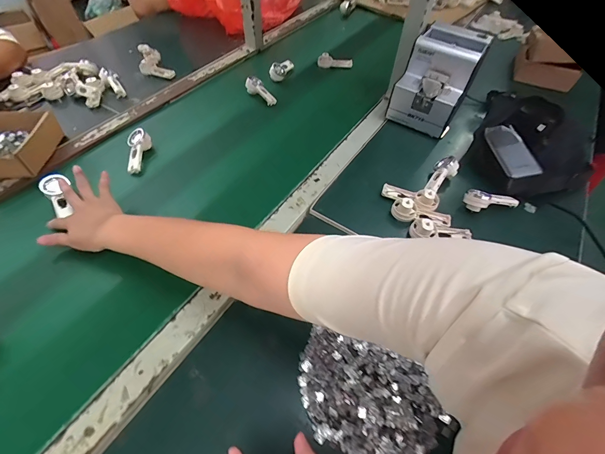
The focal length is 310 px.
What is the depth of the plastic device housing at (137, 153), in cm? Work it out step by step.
Endpoints: (138, 127), (138, 174)
Actual span ≈ 9.1 cm
Apparent span = 174 - 127 = 47 px
Depth = focal length × actual span / apparent span = 310 × 9.1 / 47 = 60.0 cm
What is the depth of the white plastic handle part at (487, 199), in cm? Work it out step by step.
Endpoints: (463, 195), (517, 206)
Actual span ≈ 9.5 cm
Apparent span = √((517 - 463)² + (206 - 195)²) = 55 px
Depth = focal length × actual span / apparent span = 310 × 9.5 / 55 = 53.5 cm
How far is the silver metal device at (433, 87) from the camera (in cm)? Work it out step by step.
Endpoints: (462, 27), (412, 129)
Actual span ≈ 25.4 cm
Apparent span = √((462 - 412)² + (129 - 27)²) = 114 px
Depth = focal length × actual span / apparent span = 310 × 25.4 / 114 = 69.1 cm
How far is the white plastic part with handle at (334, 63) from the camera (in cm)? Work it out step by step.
Endpoints: (317, 58), (351, 67)
Actual span ≈ 9.7 cm
Apparent span = √((351 - 317)² + (67 - 58)²) = 35 px
Depth = focal length × actual span / apparent span = 310 × 9.7 / 35 = 85.9 cm
